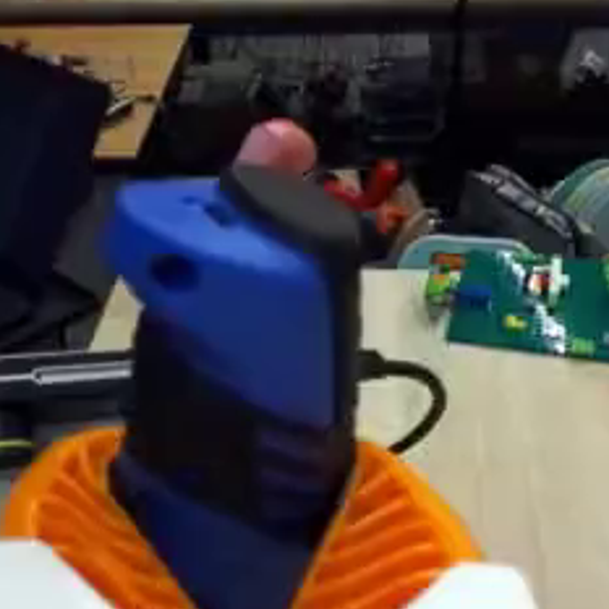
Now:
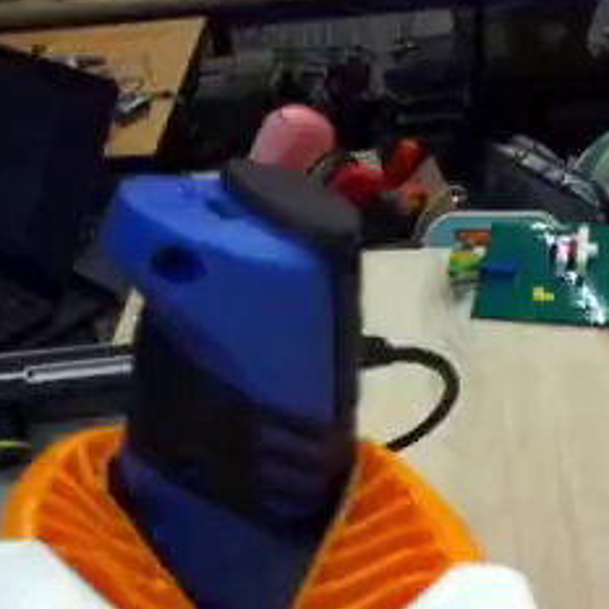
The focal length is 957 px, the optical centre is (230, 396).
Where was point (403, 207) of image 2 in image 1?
[382, 227]
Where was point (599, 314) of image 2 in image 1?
[568, 344]
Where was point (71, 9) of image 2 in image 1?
[56, 6]
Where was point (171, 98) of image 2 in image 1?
[153, 102]
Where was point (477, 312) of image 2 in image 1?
[451, 335]
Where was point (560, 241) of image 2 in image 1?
[533, 271]
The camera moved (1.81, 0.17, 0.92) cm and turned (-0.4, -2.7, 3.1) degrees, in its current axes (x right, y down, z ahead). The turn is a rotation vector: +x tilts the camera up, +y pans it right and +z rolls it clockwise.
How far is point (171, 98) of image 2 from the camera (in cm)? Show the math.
In image 1: (153, 102)
Lens distortion: small
Without the rotation = (153, 102) rotated by (0.4, 2.7, -3.1) degrees = (182, 99)
Disparity in x = 182 − 171 = 11 px
Pixels from centre = 182 − 230 = -48 px
Depth = (focal length × move right − pixels from centre × move ahead) ÷ disparity = (957 × 1.81 − (-48) × 0.92) ÷ 11 = (1732.17 − (-44.16)) ÷ 11 = 1776.33 ÷ 11 = 161.5 cm
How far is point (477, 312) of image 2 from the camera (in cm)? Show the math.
In image 1: (451, 335)
Lens distortion: small
Without the rotation = (451, 335) rotated by (0.4, 2.7, -3.1) degrees = (495, 314)
Disparity in x = 495 − 477 = 18 px
Pixels from centre = 495 − 230 = 265 px
Depth = (focal length × move right − pixels from centre × move ahead) ÷ disparity = (957 × 1.81 − 265 × 0.92) ÷ 18 = (1732.17 − 243.8) ÷ 18 = 1488.37 ÷ 18 = 82.7 cm
